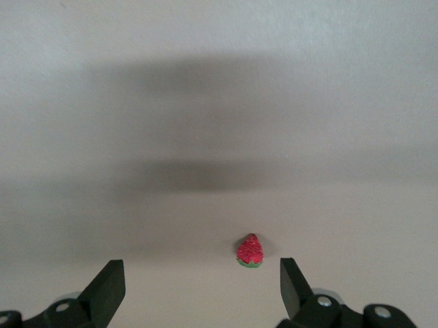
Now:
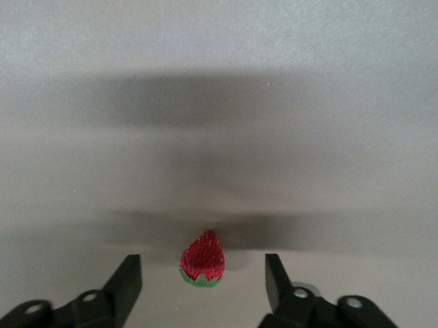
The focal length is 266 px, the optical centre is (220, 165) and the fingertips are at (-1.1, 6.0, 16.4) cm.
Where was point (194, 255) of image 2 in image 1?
[246, 250]
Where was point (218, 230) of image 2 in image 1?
[260, 229]
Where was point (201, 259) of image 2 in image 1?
[249, 252]
